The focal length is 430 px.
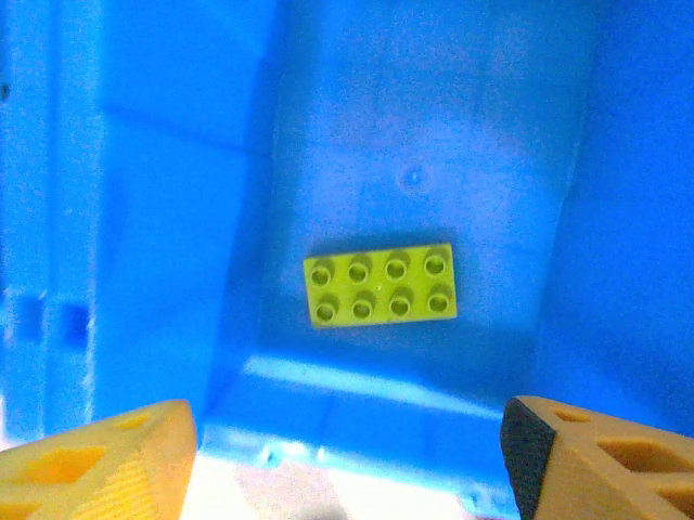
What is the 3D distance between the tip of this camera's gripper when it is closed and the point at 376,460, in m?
0.070

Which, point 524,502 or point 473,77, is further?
point 473,77

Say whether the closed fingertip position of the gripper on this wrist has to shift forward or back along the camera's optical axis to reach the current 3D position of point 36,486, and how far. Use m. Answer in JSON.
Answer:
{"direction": "back", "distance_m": 0.034}

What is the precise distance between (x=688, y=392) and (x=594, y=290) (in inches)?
2.05

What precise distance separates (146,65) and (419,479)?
0.500 feet

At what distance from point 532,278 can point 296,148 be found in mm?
118

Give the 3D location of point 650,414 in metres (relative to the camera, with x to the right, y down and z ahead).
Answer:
(0.080, 0.040, 0.110)

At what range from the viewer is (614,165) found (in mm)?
146

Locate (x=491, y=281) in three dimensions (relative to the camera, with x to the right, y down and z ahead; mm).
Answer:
(66, 9, 187)

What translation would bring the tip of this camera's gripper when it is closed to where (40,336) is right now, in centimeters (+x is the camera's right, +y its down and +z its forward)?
(-6.9, -1.8, 0.2)

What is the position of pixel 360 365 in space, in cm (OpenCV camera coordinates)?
(0.9, 4.9, 19.9)

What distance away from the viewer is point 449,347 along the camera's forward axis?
0.631ft

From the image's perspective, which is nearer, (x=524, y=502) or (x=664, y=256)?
(x=524, y=502)

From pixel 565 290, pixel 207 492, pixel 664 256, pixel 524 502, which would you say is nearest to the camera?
pixel 524 502

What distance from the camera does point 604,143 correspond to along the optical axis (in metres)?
0.154

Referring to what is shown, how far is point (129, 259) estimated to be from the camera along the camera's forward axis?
0.341 feet

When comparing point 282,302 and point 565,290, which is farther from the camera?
point 282,302

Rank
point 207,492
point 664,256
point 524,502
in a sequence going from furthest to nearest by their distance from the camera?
point 207,492, point 664,256, point 524,502

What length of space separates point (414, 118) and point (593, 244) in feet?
0.283

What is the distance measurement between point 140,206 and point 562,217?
16.0 cm

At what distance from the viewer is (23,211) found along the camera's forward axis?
90 mm

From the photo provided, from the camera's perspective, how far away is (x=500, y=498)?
0.477ft

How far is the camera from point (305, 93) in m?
0.186

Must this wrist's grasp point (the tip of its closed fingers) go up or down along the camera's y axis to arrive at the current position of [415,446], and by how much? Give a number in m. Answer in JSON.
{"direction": "down", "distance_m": 0.034}

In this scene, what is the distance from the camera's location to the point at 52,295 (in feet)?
0.303

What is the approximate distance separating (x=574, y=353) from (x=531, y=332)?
3.3 cm

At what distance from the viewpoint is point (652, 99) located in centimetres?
13.1
